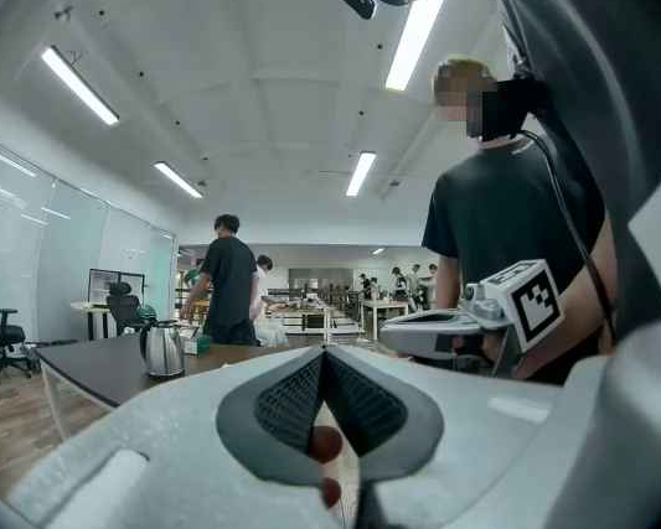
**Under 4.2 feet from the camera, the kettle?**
Yes

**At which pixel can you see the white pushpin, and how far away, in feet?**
No white pushpin visible

